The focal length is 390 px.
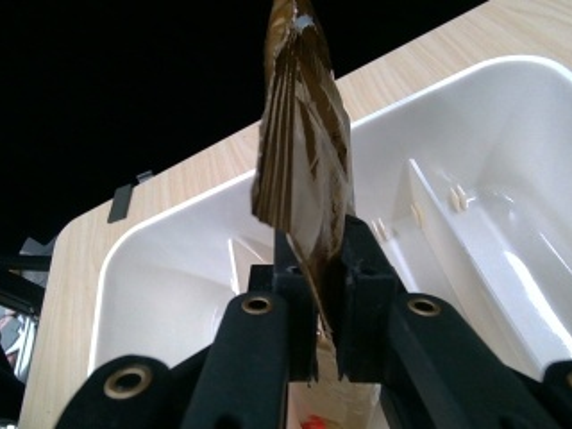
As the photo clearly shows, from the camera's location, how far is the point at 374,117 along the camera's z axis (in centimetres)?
18.6

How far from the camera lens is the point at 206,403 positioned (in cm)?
5.1

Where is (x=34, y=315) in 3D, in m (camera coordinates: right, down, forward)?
(-0.880, 0.354, 1.334)

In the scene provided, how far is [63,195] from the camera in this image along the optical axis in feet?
3.847

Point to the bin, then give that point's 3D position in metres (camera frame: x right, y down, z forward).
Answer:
(524, 222), at (0.132, 0.004, 0.217)

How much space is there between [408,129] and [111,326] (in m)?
0.177

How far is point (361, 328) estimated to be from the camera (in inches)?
3.10

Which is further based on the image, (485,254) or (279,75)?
(485,254)

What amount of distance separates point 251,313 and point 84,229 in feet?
1.250

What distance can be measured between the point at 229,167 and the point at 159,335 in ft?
0.588

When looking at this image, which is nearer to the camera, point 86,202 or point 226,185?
point 226,185

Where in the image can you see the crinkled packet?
[302,152]

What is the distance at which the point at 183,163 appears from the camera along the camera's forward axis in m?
0.389

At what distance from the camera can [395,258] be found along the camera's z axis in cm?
23.7

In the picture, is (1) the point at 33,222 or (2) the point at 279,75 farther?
(1) the point at 33,222

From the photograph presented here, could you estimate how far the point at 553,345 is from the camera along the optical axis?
0.609 ft

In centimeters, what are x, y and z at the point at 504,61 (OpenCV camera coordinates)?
(9.7, -6.8, 17.3)

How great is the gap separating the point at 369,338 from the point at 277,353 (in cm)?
2.6

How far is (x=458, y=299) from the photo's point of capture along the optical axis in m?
0.207
